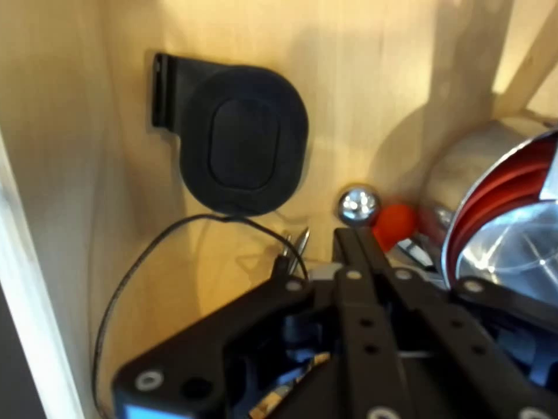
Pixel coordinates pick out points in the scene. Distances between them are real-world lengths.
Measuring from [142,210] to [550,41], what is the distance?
197mm

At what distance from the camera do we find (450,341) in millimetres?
91

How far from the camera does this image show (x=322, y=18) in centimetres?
17.7

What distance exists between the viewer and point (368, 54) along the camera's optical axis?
183 mm

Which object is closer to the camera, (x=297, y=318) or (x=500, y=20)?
(x=297, y=318)

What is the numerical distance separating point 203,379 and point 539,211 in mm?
170

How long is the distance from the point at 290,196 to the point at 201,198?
0.04 meters

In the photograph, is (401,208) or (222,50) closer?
(222,50)

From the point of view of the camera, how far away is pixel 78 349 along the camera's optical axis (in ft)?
0.47

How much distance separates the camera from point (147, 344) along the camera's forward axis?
0.22 metres

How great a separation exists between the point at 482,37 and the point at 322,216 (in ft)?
0.34

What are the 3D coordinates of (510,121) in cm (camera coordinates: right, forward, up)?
(10.0, 18.6, 3.8)

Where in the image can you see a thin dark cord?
(210, 216)

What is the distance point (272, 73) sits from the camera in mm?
175

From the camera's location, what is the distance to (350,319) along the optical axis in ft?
0.32

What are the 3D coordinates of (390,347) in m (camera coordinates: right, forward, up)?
(0.023, 0.089, -0.029)

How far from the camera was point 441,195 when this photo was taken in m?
0.19

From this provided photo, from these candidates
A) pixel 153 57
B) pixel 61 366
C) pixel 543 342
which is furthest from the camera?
pixel 153 57
